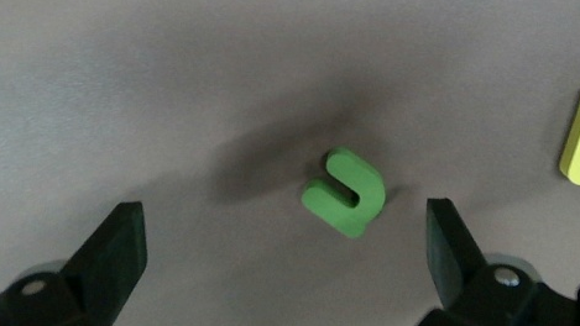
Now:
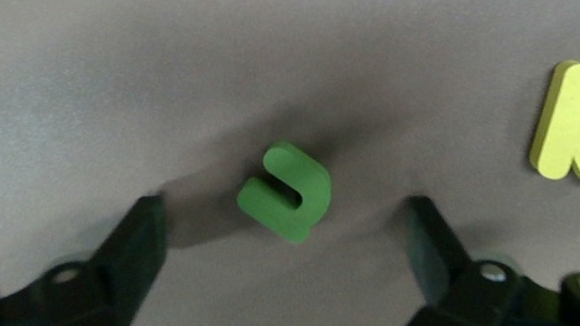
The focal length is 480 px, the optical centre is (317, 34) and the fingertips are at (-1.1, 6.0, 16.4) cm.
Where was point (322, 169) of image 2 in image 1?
[376, 173]
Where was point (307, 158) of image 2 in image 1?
[364, 163]
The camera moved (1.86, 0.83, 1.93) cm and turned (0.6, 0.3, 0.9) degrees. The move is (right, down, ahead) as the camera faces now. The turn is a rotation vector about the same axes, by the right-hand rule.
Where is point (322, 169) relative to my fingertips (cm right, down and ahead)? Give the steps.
In image 1: (376, 173)
Lens distortion: small
Without the rotation = (376, 173) rotated by (-0.6, -0.3, -0.9) degrees = (376, 177)
Parallax in x = 376 - 322 = 54 px
Pixels from centre = 376 - 317 = 59 px
Depth = (focal length * move right - pixels from centre * move ahead) / parallax = (480 * 1.86 - 59 * 1.93) / 54 = (892.8 - 113.87) / 54 = 778.93 / 54 = 14.4 cm
Right of the camera = (x - centre x) * depth / focal length = (322 - 317) * 14.4 / 480 = 0.1 cm
Down from the camera = (y - centre y) * depth / focal length = (169 - 34) * 14.4 / 480 = 4.0 cm
From the fingertips = (right, down, depth) - fingertips = (0.1, 4.0, 14.4) - (-1.1, 6.0, 16.4) = (1.2, -2.0, -2.0) cm
Would closing now pinch that exact spot? no
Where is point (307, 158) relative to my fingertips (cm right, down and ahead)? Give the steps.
In image 1: (364, 163)
Lens distortion: small
Without the rotation = (364, 163) rotated by (-0.6, -0.3, -0.9) degrees = (364, 168)
Parallax in x = 364 - 307 = 57 px
Pixels from centre = 364 - 317 = 47 px
Depth = (focal length * move right - pixels from centre * move ahead) / parallax = (480 * 1.86 - 47 * 1.93) / 57 = (892.8 - 90.71) / 57 = 802.09 / 57 = 14.1 cm
Right of the camera = (x - centre x) * depth / focal length = (307 - 317) * 14.1 / 480 = -0.3 cm
Down from the camera = (y - centre y) * depth / focal length = (158 - 34) * 14.1 / 480 = 3.6 cm
From the fingertips = (right, down, depth) - fingertips = (-0.3, 3.6, 14.1) - (-1.1, 6.0, 16.4) = (0.8, -2.4, -2.3) cm
Would closing now pinch that exact spot? no
